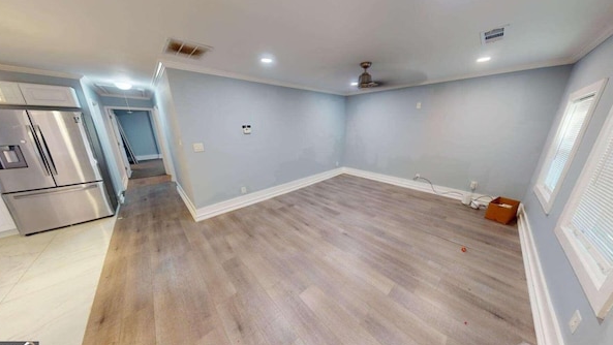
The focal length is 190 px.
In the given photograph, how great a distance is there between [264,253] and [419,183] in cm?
365

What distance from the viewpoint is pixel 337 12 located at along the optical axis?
149 centimetres

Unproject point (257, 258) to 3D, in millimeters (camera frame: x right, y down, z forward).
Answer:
(-557, 1024, 2235)

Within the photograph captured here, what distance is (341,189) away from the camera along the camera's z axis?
14.2ft

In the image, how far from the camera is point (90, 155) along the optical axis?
127 inches

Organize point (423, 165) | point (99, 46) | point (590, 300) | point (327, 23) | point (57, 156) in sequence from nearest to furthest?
1. point (590, 300)
2. point (327, 23)
3. point (99, 46)
4. point (57, 156)
5. point (423, 165)

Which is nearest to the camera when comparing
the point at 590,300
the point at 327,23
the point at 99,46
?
the point at 590,300

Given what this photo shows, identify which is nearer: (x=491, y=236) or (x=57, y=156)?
(x=491, y=236)

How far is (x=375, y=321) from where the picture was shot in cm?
146

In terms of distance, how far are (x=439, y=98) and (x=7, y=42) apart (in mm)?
5865

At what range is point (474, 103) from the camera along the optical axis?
3.20m

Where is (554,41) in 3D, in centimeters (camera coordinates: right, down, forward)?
(268, -141, 187)

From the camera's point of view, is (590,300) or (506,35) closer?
(590,300)

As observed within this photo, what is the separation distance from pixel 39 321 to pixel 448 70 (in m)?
5.53

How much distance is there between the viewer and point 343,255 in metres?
2.22

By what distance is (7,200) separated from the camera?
111 inches

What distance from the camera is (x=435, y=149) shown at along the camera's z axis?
3770 millimetres

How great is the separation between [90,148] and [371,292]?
467 centimetres

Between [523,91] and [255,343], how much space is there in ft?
15.4

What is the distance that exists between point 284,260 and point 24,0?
2881 mm

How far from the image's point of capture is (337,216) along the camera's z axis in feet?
10.2

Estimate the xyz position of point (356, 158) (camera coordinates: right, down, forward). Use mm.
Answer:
(1468, -399, 5289)

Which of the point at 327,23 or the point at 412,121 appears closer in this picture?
the point at 327,23
